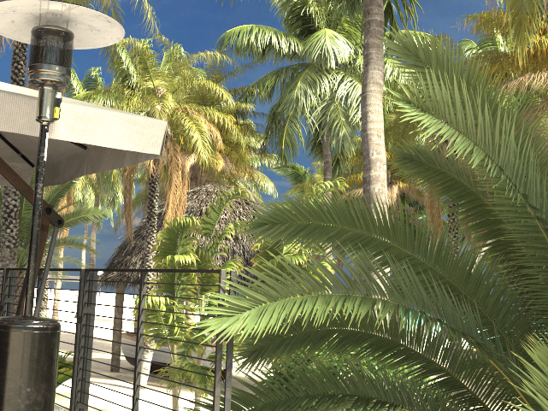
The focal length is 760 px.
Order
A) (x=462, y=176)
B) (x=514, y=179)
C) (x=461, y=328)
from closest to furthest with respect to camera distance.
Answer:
(x=514, y=179) → (x=461, y=328) → (x=462, y=176)

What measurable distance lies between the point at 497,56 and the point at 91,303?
15598mm

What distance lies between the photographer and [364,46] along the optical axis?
12.3 m

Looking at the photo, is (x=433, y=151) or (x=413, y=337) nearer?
(x=413, y=337)

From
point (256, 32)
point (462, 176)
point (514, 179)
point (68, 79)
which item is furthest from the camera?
point (256, 32)

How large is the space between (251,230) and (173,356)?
343 inches

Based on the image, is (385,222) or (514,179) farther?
(385,222)

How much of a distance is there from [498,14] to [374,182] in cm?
893

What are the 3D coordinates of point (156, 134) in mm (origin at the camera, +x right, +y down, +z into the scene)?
(-691, -419, 4427)

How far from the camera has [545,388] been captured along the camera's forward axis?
268cm

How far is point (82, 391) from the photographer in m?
4.85

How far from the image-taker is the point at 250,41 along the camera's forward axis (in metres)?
28.1

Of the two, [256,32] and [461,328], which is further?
[256,32]

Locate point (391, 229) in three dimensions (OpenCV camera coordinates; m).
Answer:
(0.75, 0.15, 4.94)

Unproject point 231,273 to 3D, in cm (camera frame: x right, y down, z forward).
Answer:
(-21, 33, 368)

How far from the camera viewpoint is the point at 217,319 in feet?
11.7

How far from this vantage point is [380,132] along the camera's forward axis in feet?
38.8

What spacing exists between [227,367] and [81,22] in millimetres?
1826

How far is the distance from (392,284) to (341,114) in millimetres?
24869

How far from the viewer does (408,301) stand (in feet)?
13.1

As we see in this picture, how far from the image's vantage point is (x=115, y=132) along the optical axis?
168 inches

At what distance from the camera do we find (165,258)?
13.2 meters

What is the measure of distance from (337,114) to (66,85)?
91.1 ft
